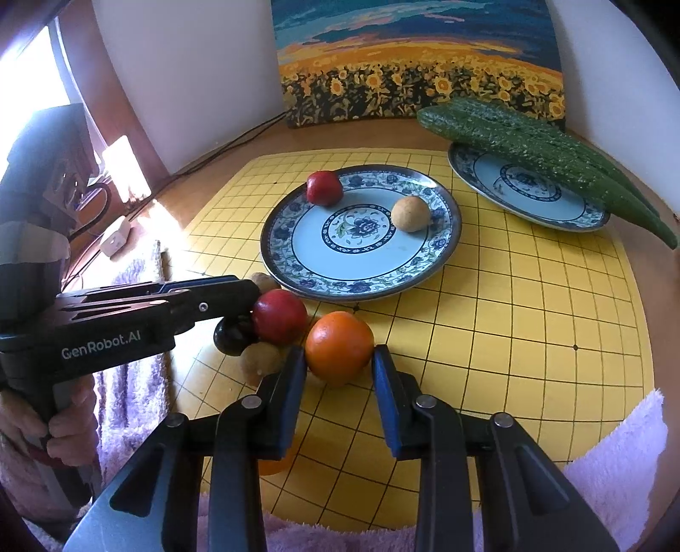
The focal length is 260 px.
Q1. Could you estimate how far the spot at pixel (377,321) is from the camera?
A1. Its depth is about 14.8cm.

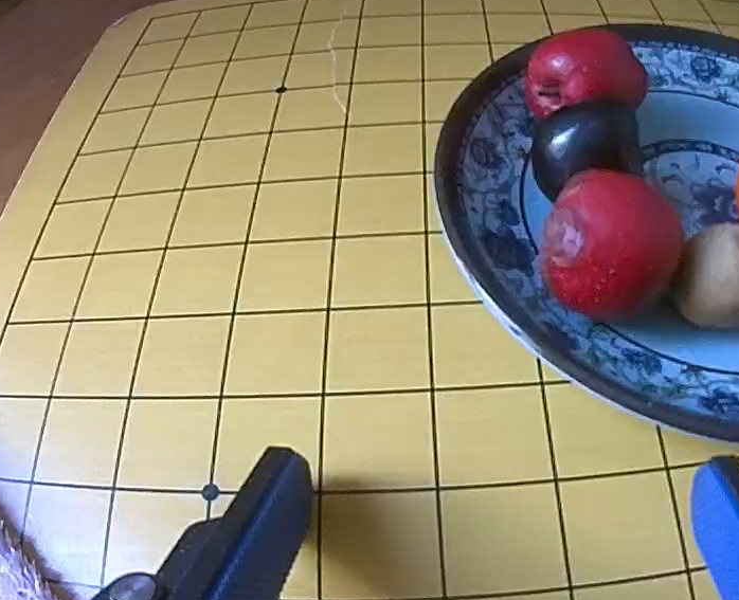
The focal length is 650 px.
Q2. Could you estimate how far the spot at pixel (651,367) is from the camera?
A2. Its depth is about 12.7cm.

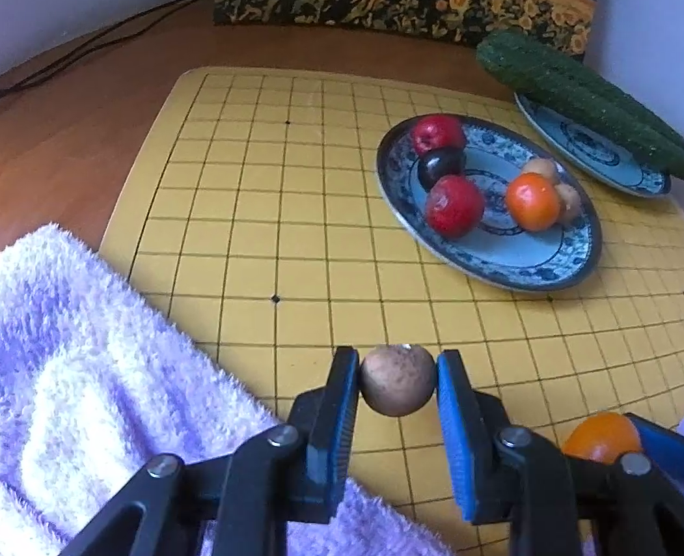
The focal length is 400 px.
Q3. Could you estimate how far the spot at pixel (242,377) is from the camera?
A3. Its depth is about 15.1cm.

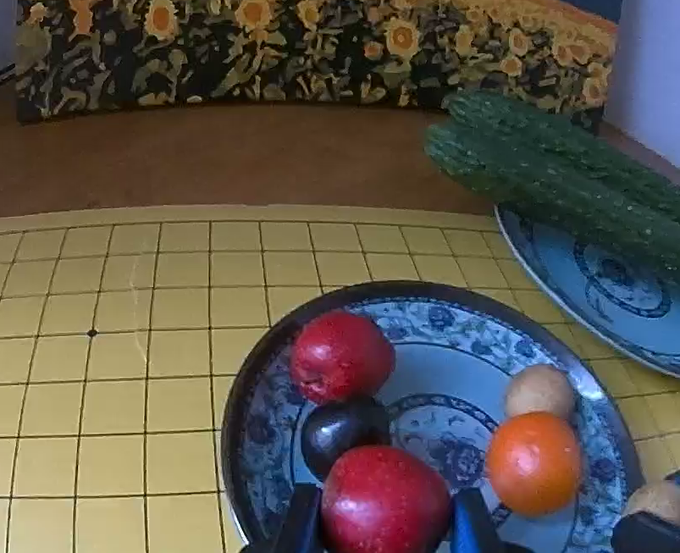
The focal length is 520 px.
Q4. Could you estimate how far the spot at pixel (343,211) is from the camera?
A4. Its depth is about 26.7cm.

